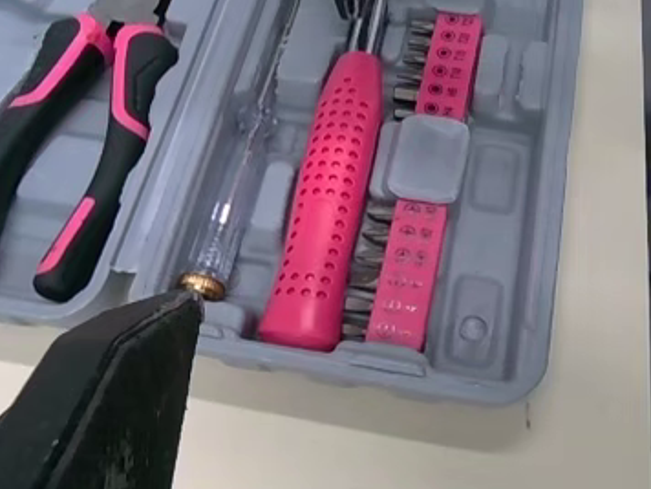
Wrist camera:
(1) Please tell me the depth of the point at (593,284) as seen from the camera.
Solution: 8.7 inches or so.
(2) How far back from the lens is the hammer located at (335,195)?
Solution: I'd say 8.8 inches.
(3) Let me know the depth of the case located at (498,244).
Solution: The depth is 8.9 inches.
